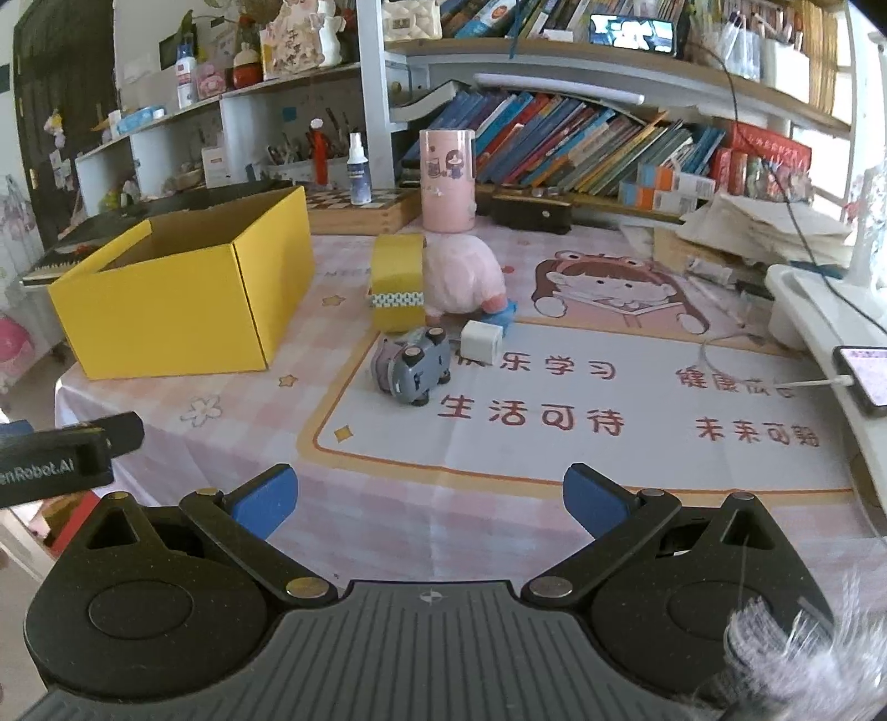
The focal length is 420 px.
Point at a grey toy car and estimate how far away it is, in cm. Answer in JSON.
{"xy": [413, 369], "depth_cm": 28.1}
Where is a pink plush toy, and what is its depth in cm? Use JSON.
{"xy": [460, 278], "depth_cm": 32.9}
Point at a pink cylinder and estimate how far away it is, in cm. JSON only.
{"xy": [447, 181], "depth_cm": 56.5}
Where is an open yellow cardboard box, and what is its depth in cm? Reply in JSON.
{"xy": [183, 300], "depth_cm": 29.4}
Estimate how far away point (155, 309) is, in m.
0.296
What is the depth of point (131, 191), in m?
0.972
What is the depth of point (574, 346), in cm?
35.1
